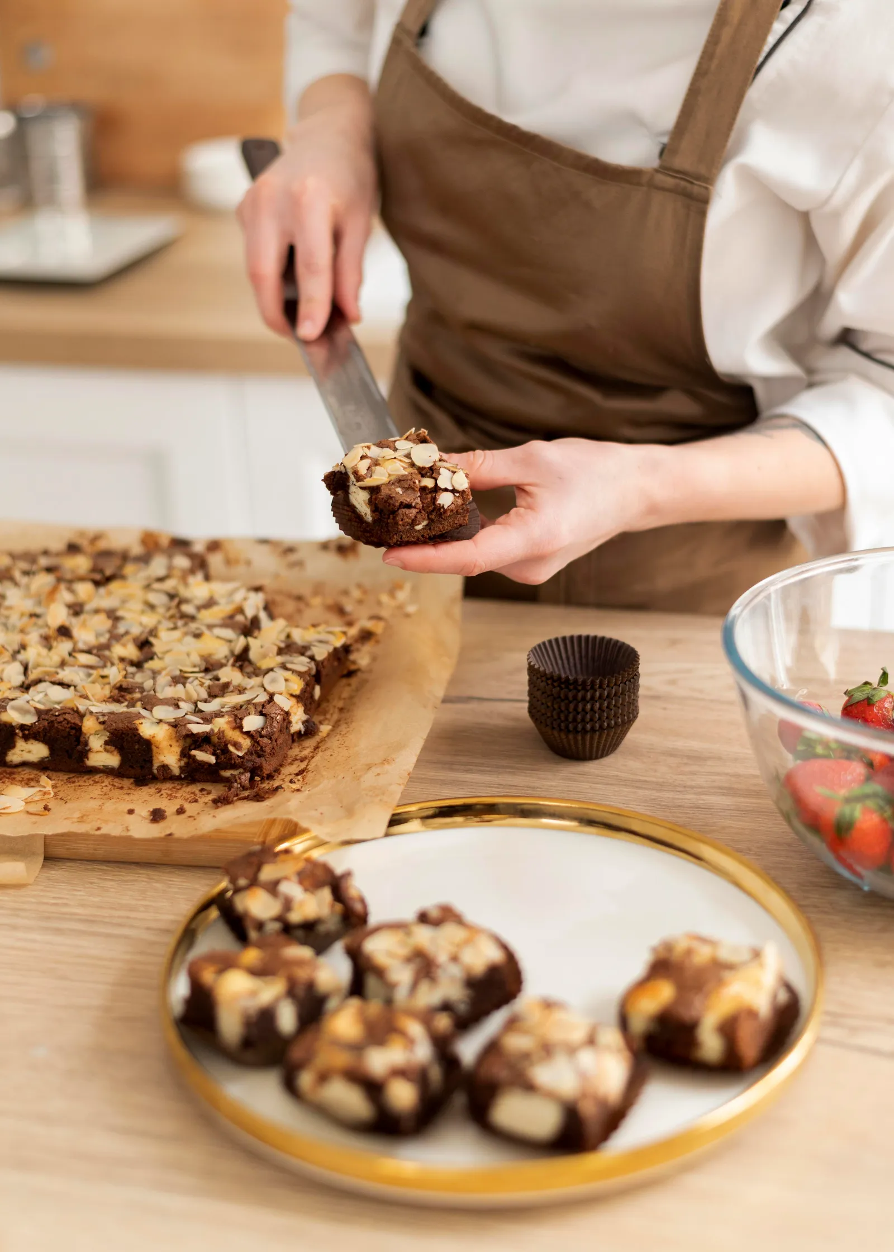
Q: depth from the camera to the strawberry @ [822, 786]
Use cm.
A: It's 76.8 centimetres away.
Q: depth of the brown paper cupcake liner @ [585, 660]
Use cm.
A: It's 93.7 centimetres away.
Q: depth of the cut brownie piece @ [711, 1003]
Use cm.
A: It's 67.9 centimetres away.
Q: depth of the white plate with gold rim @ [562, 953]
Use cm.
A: It's 75.5 centimetres away.
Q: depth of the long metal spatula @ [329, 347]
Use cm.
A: It's 106.7 centimetres away.
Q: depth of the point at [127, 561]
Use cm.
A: It's 109.3 centimetres away.
